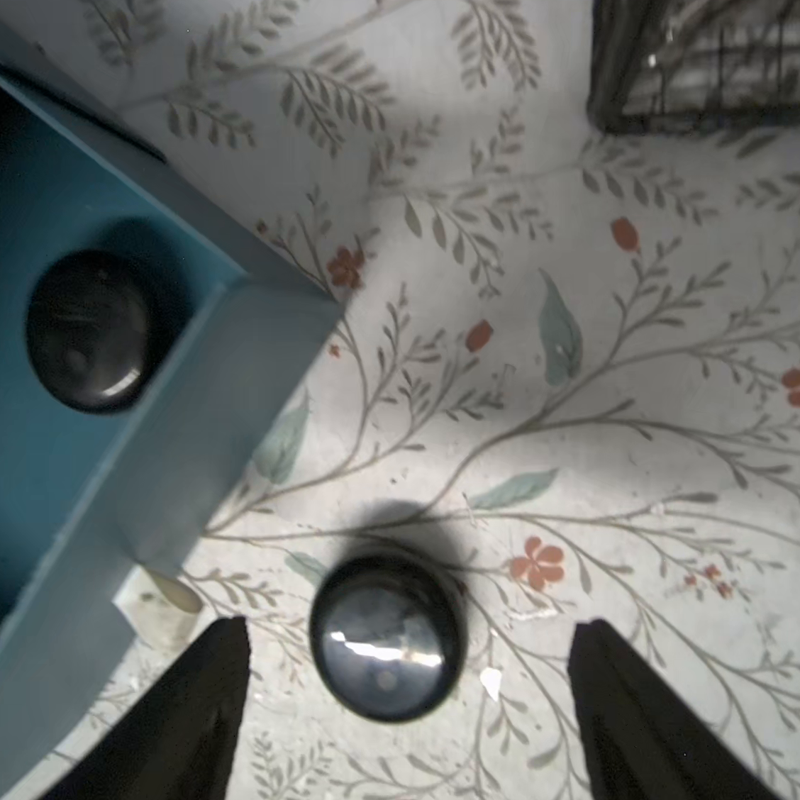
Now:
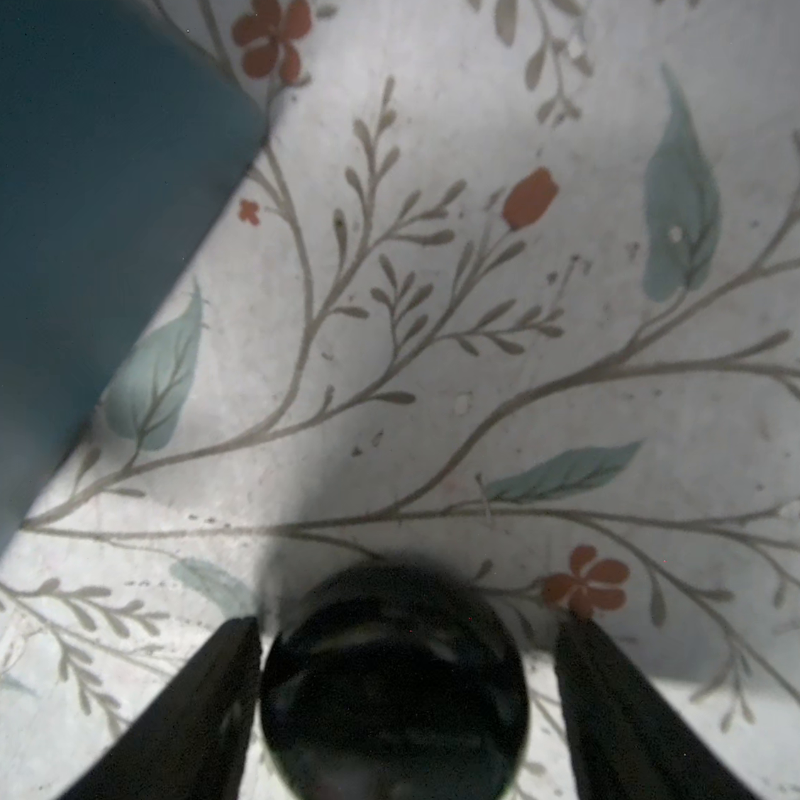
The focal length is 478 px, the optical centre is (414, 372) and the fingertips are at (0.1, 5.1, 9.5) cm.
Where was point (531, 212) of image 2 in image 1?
[480, 342]
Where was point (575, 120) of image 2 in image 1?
[498, 296]
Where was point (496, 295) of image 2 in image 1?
[466, 387]
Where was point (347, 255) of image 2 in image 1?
[385, 370]
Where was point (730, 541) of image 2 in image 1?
[624, 531]
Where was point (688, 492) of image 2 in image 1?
[591, 499]
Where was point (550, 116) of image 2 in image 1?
[485, 295]
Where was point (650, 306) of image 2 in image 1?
[551, 388]
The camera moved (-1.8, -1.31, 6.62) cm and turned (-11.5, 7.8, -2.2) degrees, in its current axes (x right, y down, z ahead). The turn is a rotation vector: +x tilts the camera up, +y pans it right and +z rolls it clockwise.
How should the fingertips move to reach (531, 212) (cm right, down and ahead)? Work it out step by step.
Same point in image 1: (480, 342)
Lens distortion: small
Corrected for the turn = (480, 342) rotated by (11.5, -7.8, 2.2) degrees = (418, 245)
Disparity in x = 418 − 531 = -113 px
Pixels from centre = 418 − 414 = 4 px
Depth = (focal length × move right − pixels from centre × move ahead) / disparity = (478 × (-1.8) − 4 × 6.62) / (-113) = (-860.4 − 26.48) / (-113) = -886.88 / (-113) = 7.8 cm
Right of the camera = (x − centre x) × depth / focal length = (531 − 414) × 7.8 / 478 = 1.9 cm
Down from the camera = (y − centre y) × depth / focal length = (212 − 372) × 7.8 / 478 = -2.6 cm
Offset = (right, down, depth) − fingertips = (1.9, -2.6, 7.8) − (0.1, 5.1, 9.5) = (1.8, -7.7, -1.7) cm
Between the fingers? no
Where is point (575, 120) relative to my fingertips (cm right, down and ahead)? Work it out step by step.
Same point in image 1: (498, 296)
Lens distortion: small
Corrected for the turn = (498, 296) rotated by (11.5, -7.8, 2.2) degrees = (439, 197)
Disparity in x = 439 − 575 = -136 px
Pixels from centre = 439 − 414 = 25 px
Depth = (focal length × move right − pixels from centre × move ahead) / disparity = (478 × (-1.8) − 25 × 6.62) / (-136) = (-860.4 − 165.5) / (-136) = -1025.9 / (-136) = 7.5 cm
Right of the camera ≈ 2.6 cm
Down from the camera ≈ -3.7 cm
Offset = (right, down, depth) − fingertips = (2.6, -3.7, 7.5) − (0.1, 5.1, 9.5) = (2.5, -8.8, -2.0) cm
Between the fingers? no
